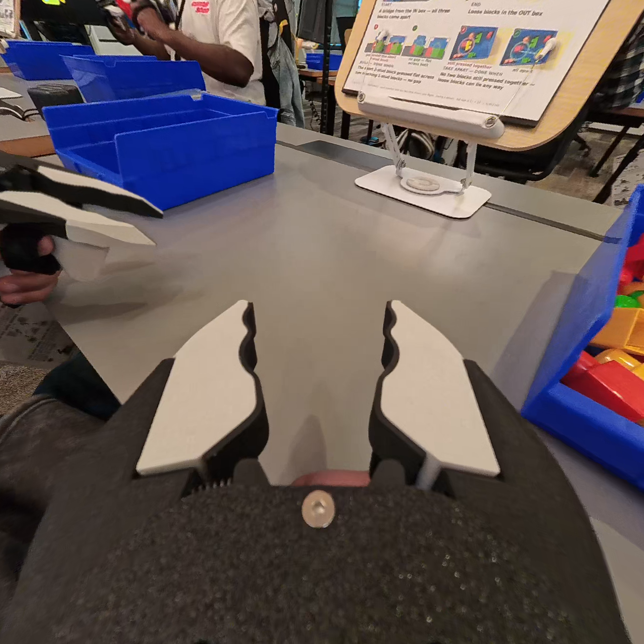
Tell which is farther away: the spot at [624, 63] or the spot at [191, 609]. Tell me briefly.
It would be the spot at [624, 63].
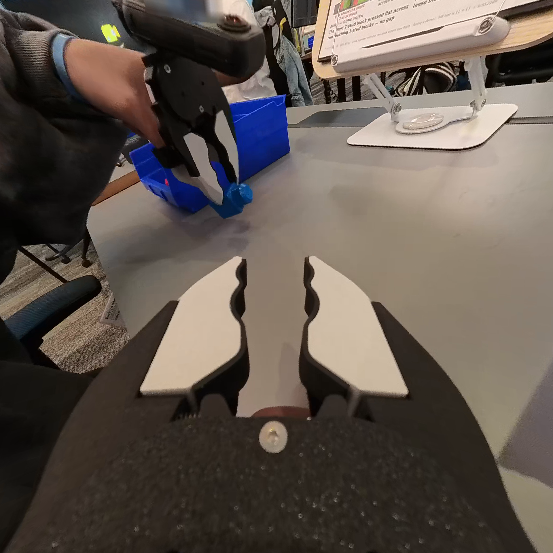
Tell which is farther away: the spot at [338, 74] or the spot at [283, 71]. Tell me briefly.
It would be the spot at [283, 71].
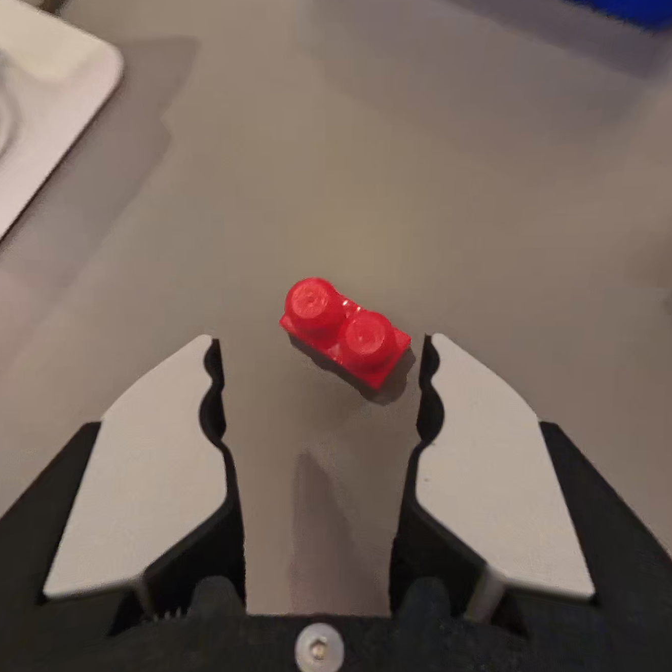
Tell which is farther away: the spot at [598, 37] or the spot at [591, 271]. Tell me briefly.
It would be the spot at [598, 37].
